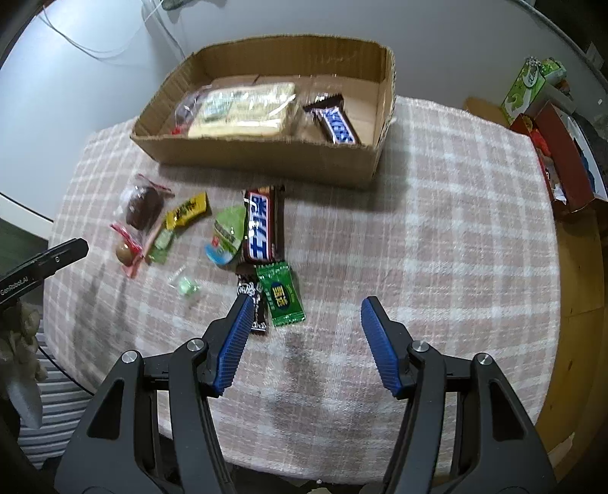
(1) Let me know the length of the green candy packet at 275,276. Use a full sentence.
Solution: In real life, the green candy packet at 275,276 is about 48 millimetres long.
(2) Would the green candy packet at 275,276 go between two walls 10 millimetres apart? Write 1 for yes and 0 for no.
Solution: 0
